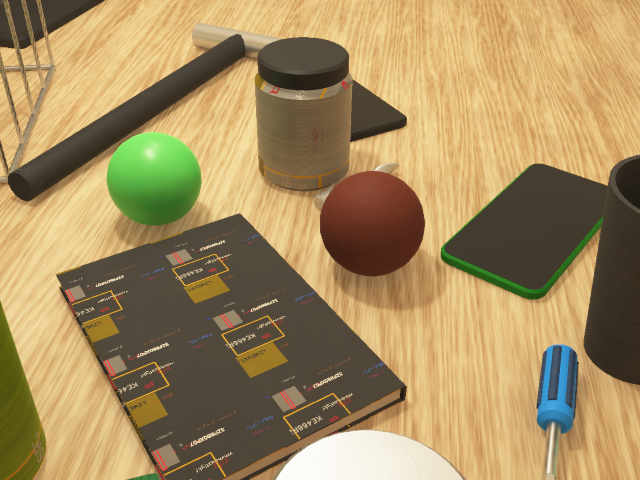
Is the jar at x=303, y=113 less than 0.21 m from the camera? Nope
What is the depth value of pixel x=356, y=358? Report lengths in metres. 0.412 m
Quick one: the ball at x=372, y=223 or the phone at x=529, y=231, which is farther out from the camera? The phone
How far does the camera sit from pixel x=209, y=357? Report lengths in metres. 0.412 m
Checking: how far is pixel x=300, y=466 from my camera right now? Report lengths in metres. 0.236 m
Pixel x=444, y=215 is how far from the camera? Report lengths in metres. 0.549 m
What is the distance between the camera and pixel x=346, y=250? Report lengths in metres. 0.455 m
